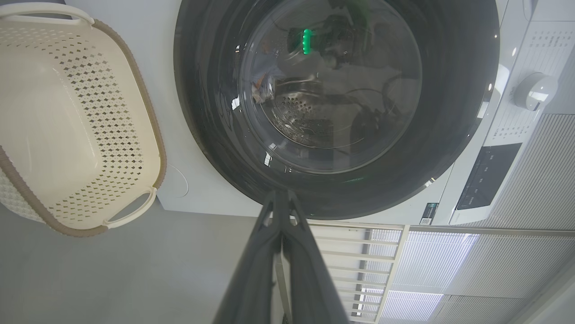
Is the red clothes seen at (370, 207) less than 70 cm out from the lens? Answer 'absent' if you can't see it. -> absent
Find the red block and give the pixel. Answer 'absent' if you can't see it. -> absent
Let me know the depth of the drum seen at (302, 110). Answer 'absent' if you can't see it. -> Approximately 37.6 cm
